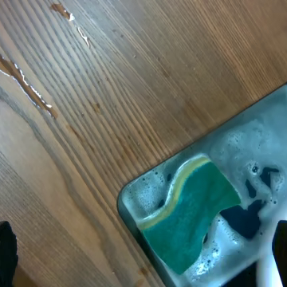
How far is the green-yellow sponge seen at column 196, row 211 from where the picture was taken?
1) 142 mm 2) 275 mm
2
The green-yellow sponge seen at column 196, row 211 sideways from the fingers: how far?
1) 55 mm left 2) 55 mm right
2
